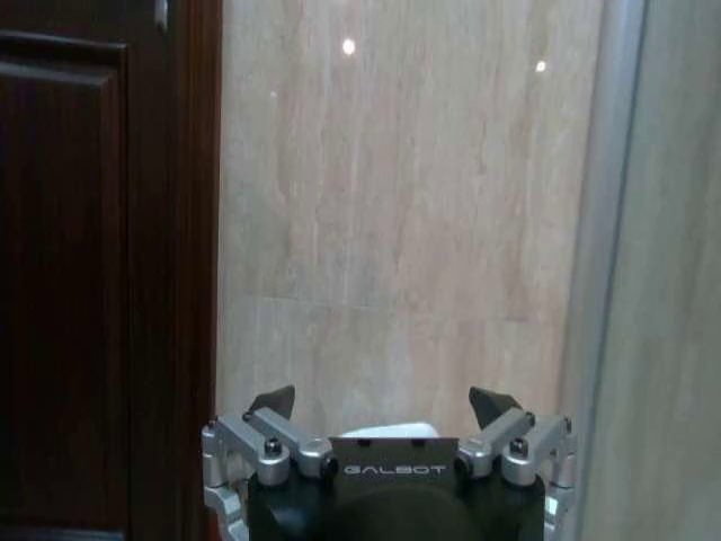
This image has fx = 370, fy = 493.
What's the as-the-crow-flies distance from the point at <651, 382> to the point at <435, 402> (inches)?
Estimated: 12.4 inches.

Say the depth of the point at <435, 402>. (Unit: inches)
21.0 inches from the camera.

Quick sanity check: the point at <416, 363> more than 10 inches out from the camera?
yes

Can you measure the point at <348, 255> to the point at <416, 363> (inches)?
It comes to 6.0 inches.

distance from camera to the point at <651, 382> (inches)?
About 20.8 inches from the camera.

